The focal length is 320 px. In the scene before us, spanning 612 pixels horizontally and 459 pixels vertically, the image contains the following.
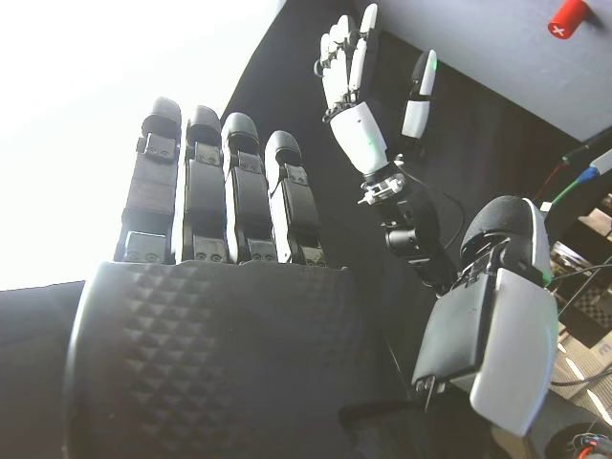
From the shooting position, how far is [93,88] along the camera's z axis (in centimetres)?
52.6

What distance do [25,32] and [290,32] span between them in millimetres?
445

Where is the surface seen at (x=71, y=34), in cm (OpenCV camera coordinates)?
(-37.6, -33.4, 46.9)

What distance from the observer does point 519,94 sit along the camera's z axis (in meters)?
0.636

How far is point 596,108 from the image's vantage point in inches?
20.45

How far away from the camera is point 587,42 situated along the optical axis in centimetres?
40.0

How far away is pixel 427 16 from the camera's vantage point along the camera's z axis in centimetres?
57.2

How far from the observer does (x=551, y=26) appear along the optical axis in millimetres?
378

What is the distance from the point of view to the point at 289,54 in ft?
2.195

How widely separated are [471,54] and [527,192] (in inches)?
12.58

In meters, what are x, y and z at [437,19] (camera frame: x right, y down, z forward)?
(0.220, -0.422, 0.564)

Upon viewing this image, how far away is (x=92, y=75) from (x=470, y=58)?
0.696 m

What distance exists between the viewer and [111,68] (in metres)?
0.527

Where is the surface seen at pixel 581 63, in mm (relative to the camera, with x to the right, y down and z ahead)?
(385, -273, 442)

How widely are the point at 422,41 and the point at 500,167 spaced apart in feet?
1.068

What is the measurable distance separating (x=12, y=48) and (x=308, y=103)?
1.676 feet

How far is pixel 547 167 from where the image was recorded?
688 millimetres

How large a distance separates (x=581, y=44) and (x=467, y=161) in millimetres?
328
